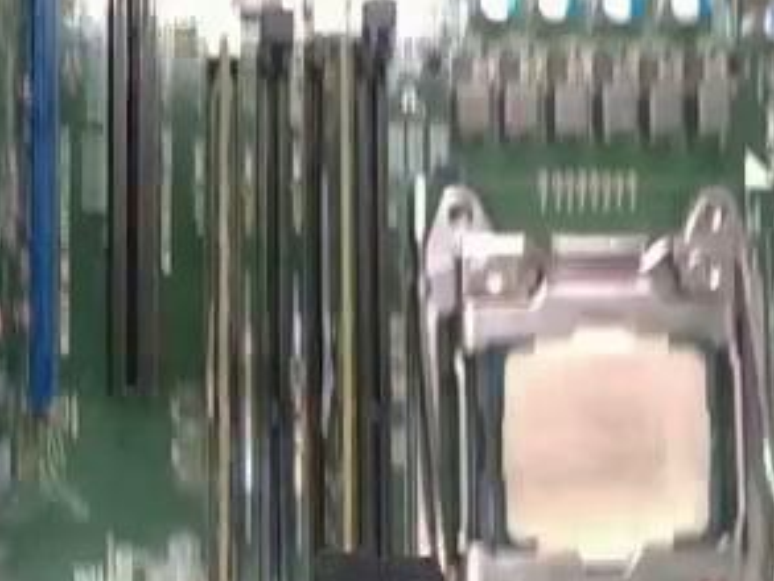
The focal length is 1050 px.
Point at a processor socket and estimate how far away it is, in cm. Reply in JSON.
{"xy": [598, 397], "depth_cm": 21.4}
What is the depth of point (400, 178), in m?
0.221
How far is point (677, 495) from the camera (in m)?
0.214
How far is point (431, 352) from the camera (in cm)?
21.6
